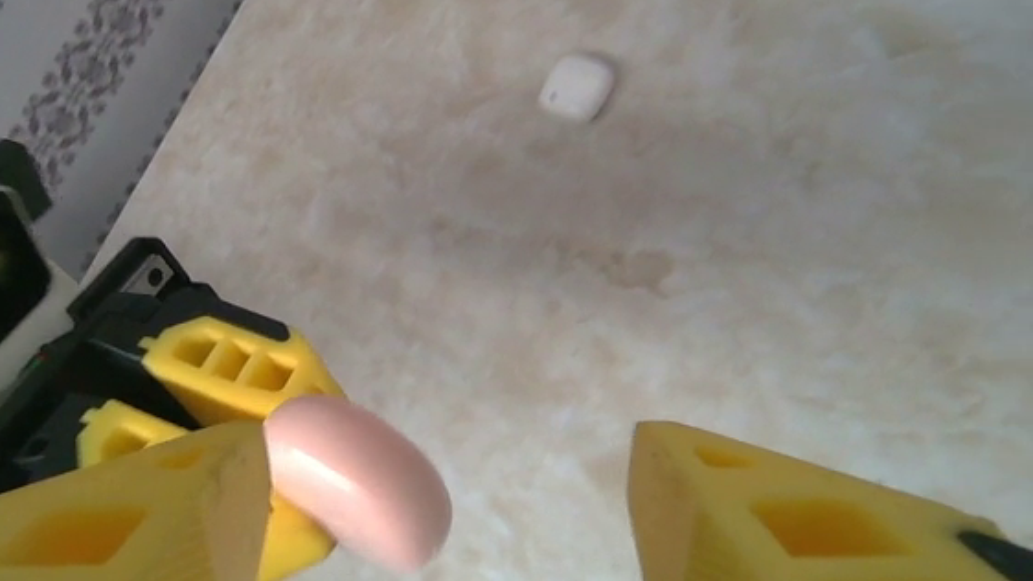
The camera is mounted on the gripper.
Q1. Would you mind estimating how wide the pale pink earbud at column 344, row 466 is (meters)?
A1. 0.026m

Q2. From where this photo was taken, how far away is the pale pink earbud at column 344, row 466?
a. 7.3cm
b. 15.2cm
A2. b

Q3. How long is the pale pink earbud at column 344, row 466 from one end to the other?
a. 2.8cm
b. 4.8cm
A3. b

